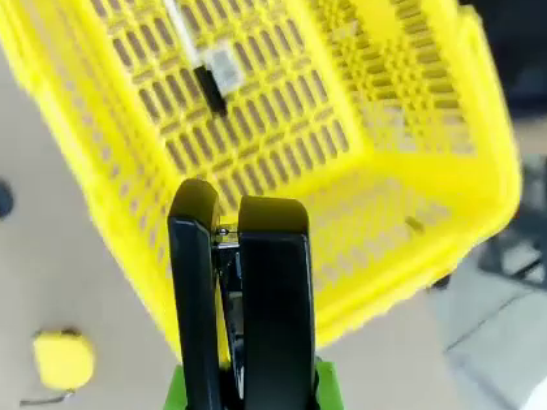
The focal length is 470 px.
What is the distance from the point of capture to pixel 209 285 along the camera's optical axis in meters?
0.104

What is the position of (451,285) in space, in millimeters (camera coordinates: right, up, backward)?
(650, -283, -1616)

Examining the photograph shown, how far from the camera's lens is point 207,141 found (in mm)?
434

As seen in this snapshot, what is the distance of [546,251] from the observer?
4.275ft

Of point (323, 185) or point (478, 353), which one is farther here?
point (478, 353)

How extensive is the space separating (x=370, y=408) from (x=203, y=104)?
1.337 ft

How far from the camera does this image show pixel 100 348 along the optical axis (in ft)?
1.473

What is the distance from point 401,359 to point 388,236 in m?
0.270

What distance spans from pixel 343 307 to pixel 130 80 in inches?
10.84

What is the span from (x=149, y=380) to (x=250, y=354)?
0.407 m

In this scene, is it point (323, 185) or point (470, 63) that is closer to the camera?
point (470, 63)

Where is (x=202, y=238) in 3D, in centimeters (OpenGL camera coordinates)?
(-1.5, -0.7, -10.1)

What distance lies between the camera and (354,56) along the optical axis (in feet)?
1.308

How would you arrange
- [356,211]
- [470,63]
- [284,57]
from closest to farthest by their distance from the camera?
1. [470,63]
2. [356,211]
3. [284,57]

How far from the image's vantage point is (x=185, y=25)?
39.9cm

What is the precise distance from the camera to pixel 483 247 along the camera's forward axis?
1622 mm

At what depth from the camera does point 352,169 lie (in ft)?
1.504

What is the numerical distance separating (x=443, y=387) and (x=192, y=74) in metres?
0.488

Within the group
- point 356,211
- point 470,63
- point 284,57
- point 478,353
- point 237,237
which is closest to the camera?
point 237,237

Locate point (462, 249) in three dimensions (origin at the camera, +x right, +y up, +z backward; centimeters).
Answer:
(12.9, -2.8, -30.1)

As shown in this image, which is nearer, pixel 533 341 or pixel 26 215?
pixel 26 215

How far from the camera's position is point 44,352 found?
41.4 cm

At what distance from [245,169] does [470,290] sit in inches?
57.60
